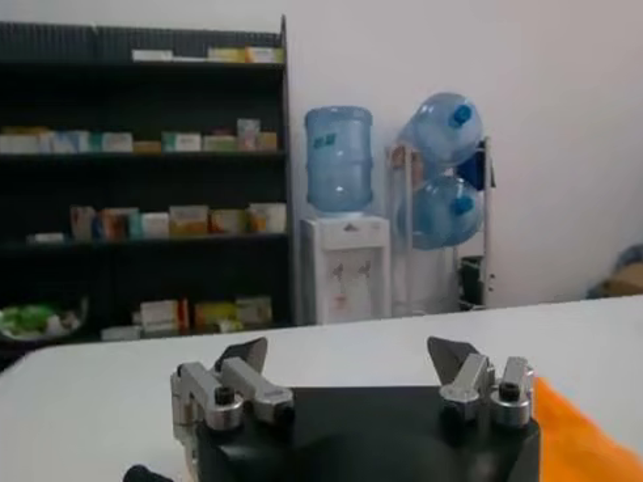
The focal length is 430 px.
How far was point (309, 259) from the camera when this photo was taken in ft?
5.278

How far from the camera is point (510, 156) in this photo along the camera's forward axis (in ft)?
6.679

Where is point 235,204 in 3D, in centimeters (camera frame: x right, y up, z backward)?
(-35.9, 14.9, -181.0)

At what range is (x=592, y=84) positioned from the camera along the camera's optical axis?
2.070 metres

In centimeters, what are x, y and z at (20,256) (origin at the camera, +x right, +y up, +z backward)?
(-116.9, -5.9, -168.3)

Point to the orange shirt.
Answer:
[571,438]

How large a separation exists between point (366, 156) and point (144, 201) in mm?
900

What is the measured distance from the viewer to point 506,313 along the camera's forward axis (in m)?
0.664

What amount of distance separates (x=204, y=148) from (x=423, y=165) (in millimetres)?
841

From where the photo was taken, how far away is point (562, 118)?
6.768ft

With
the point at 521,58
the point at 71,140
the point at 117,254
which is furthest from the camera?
the point at 521,58

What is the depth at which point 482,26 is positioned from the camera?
1.940 meters

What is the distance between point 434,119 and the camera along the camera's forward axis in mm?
1546

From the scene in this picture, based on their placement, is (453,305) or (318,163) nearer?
(318,163)

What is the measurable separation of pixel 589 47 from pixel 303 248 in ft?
5.551

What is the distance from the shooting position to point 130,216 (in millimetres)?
1701

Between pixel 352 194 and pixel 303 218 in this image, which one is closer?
pixel 352 194

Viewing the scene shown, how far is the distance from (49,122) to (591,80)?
7.892 ft
